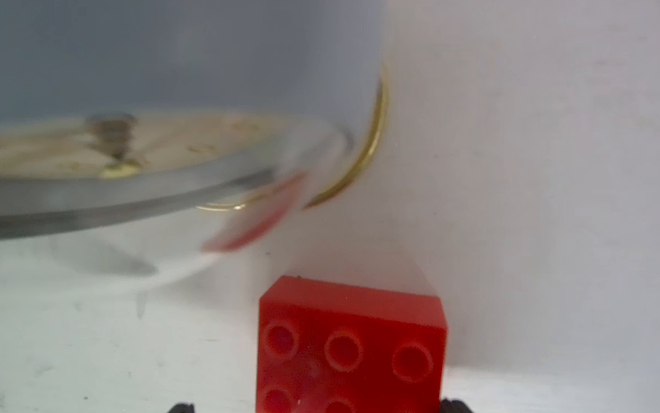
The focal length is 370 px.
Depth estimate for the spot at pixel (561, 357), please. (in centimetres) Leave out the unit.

10.3

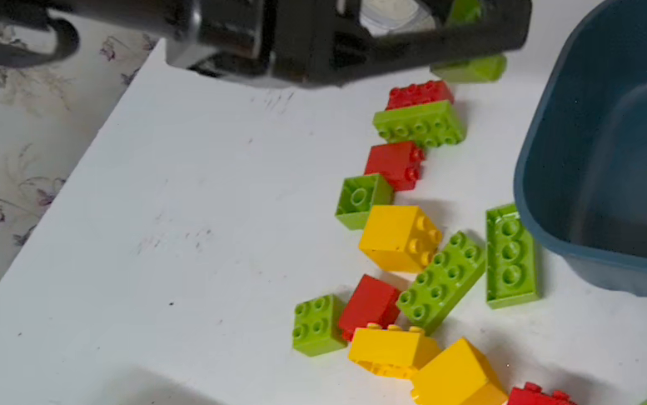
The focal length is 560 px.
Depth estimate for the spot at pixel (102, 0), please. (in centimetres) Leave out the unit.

16.0

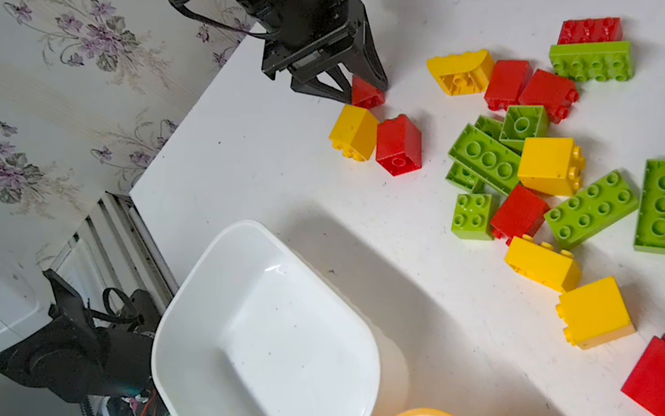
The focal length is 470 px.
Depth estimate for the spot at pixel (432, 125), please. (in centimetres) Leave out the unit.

45.7

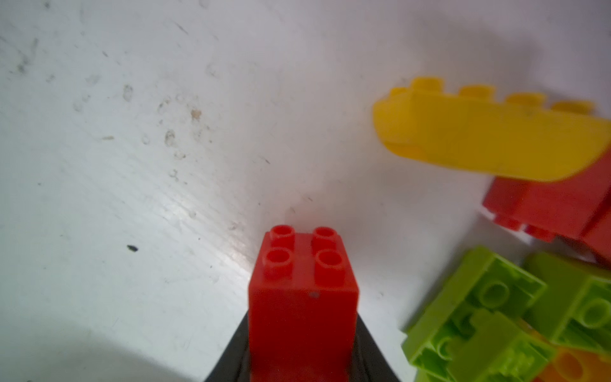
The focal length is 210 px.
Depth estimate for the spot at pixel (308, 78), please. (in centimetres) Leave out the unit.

8.7

